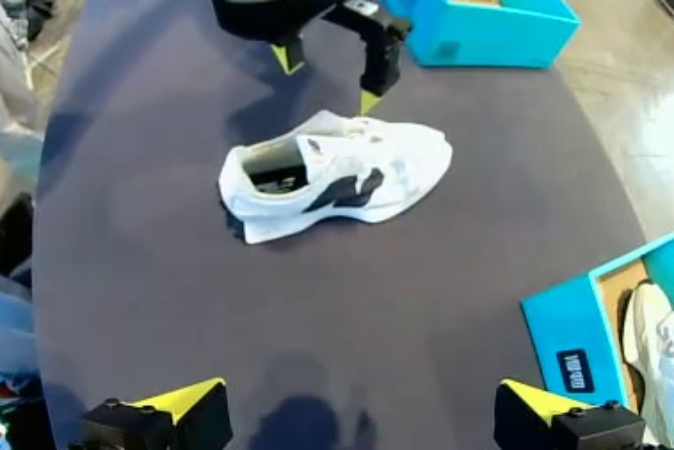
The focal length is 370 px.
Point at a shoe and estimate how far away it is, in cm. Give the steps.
Position in the image: (361, 168)
Edge pixels: (324, 110), (343, 215)
Size in pixels = √((343 − 324)² + (215 − 110)²) = 107 px
Actual size ≈ 12.2 cm
Distance = focal length × actual size ÷ size in pixels = 370 × 12.2 ÷ 107 = 42.2 cm
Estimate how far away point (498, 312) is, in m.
0.461
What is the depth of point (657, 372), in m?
0.404
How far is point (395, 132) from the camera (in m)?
0.437
